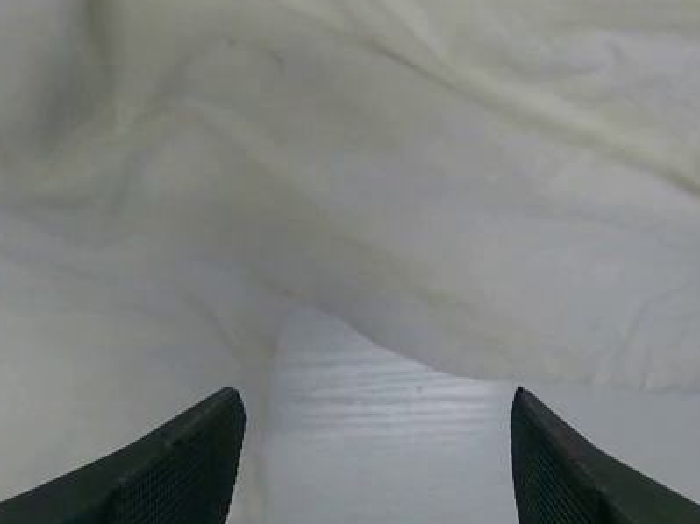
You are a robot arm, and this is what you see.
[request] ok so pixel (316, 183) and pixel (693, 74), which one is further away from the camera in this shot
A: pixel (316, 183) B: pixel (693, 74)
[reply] B
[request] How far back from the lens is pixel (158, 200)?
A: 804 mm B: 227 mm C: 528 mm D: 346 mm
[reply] B
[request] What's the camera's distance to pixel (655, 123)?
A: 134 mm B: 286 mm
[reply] B
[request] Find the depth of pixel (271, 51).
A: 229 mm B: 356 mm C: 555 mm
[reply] A
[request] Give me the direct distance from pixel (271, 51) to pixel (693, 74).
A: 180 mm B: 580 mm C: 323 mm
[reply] A
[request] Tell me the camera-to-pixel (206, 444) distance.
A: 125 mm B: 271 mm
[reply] A
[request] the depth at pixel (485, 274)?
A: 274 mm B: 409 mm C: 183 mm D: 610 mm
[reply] A
